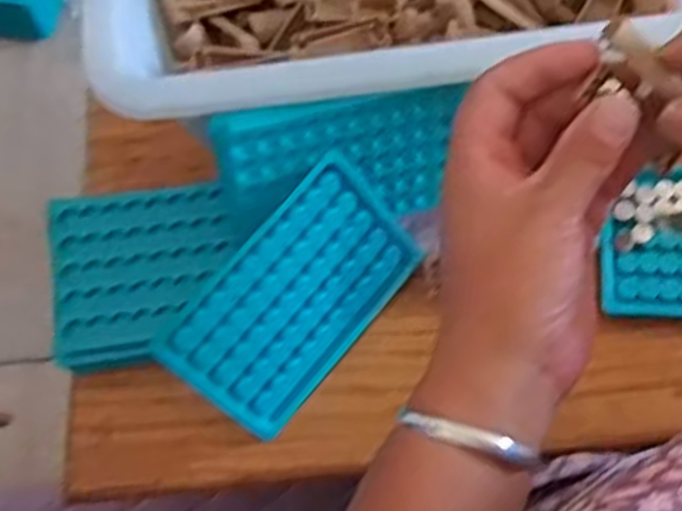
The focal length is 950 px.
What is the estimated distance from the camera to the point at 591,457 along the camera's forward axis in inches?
19.46

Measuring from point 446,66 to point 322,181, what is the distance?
0.286 feet

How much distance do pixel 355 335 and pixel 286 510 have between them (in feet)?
0.545

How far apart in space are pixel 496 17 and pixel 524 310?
0.737 feet

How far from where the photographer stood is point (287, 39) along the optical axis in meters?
0.510

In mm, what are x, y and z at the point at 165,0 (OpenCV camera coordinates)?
(-88, -133, 522)

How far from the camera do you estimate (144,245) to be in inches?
21.18

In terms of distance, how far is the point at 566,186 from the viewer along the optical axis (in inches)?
13.48

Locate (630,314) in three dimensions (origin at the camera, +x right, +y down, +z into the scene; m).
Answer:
(0.160, 0.033, 0.506)

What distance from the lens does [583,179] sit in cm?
34.2

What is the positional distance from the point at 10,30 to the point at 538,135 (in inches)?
40.28

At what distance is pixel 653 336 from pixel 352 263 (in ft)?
0.565

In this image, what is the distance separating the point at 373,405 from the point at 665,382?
6.38 inches

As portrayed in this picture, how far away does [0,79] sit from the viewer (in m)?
1.262

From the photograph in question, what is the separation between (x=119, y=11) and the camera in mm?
497

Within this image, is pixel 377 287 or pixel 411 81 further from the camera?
pixel 377 287

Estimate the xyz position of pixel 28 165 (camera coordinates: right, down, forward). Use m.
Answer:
(-0.360, -0.105, 1.206)

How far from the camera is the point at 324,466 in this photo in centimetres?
51.1

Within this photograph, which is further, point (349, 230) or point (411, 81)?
point (349, 230)

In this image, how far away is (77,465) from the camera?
1.701 feet
